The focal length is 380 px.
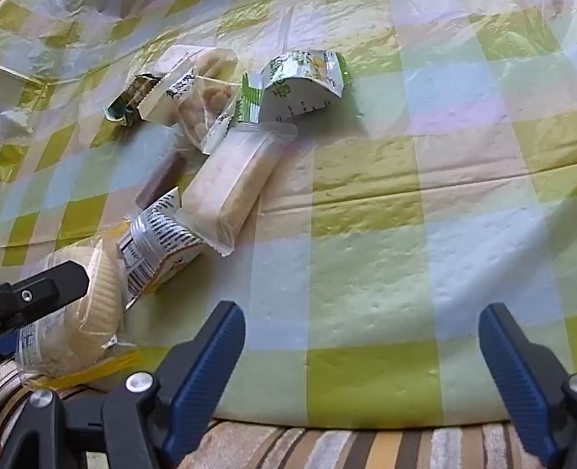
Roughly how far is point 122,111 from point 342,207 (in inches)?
8.97

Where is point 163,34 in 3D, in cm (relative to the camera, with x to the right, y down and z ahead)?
(-15.6, -22.6, 38.3)

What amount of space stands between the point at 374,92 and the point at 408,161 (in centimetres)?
6.0

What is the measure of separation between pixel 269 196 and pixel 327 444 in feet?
0.430

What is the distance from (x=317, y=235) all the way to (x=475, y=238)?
76 mm

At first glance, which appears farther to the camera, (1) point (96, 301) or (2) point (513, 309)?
(1) point (96, 301)

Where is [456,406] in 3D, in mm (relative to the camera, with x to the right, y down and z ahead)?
(63, 70, 128)

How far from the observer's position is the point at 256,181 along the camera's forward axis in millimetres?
206

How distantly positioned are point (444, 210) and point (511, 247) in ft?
0.121

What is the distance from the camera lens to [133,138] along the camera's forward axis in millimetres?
292

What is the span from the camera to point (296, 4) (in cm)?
30.5

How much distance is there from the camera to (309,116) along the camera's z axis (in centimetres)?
22.6

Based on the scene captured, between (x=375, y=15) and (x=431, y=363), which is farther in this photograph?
(x=375, y=15)

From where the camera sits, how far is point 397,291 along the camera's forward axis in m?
0.159

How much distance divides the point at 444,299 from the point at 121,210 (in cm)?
22.0

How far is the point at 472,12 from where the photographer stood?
22.2 cm

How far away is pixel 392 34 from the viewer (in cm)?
23.8

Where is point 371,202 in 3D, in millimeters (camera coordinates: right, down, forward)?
(41, -16, 184)

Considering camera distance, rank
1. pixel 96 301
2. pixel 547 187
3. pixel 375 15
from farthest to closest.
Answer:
pixel 375 15
pixel 96 301
pixel 547 187

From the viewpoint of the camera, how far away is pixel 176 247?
18.9cm

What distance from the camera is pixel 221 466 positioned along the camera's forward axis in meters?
0.130

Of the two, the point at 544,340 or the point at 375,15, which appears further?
the point at 375,15

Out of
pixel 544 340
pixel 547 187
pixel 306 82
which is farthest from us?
pixel 306 82
